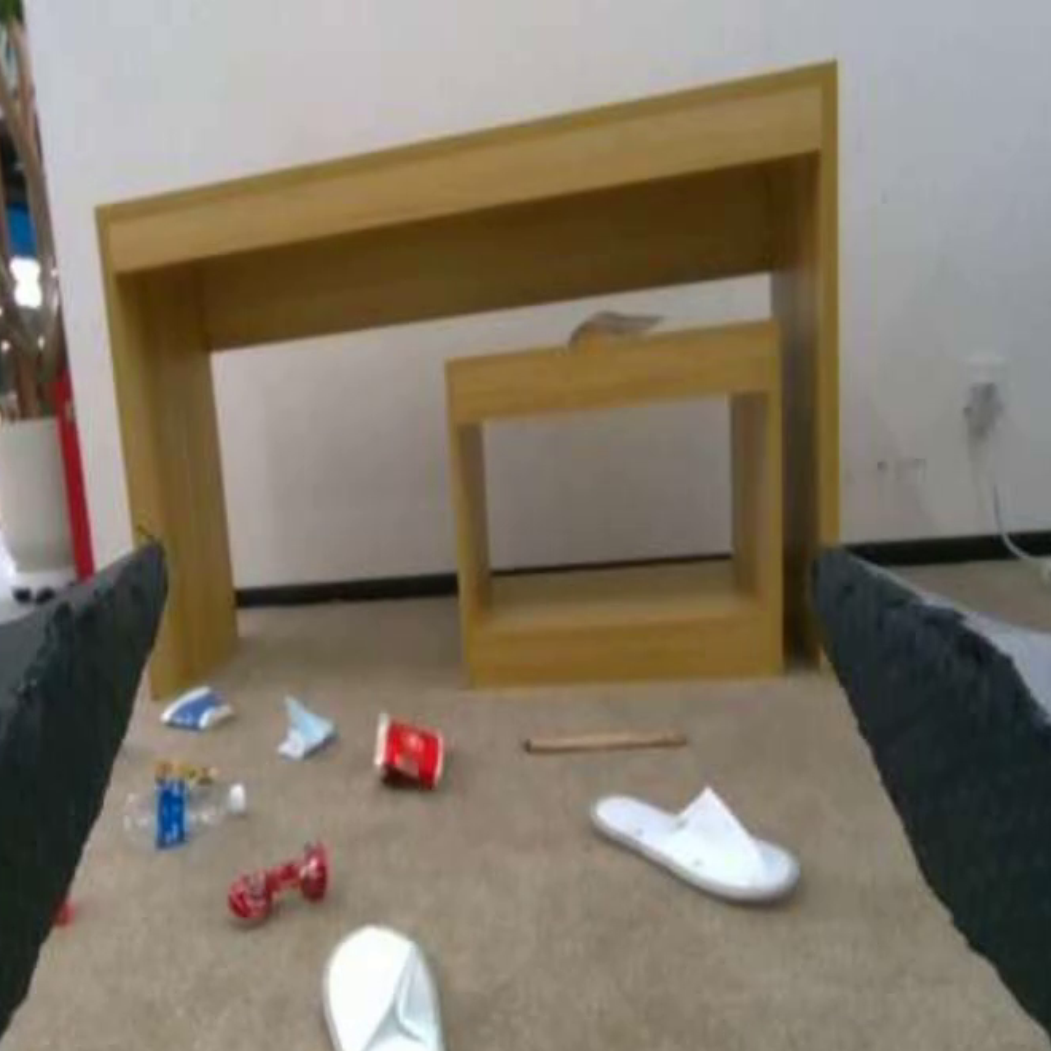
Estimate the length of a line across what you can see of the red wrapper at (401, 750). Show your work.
Physical span ~ 10.6 cm
Opposite edges: (376, 747), (444, 757)
Span in pixels = sqrt((444 - 376)**2 + (757 - 747)**2) = 69 px
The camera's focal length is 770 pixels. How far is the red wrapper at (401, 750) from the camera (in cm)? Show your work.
Distance = focal length * physical span / span in pixels = 770 * 10.6 / 69 = 118.3 cm
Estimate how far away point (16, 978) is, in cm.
7.7
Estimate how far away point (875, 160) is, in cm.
179.7
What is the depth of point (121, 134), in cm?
215.8
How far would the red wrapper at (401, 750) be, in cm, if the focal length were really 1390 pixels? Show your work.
Distance = focal length * physical span / span in pixels = 1390 * 10.6 / 69 = 213.5 cm
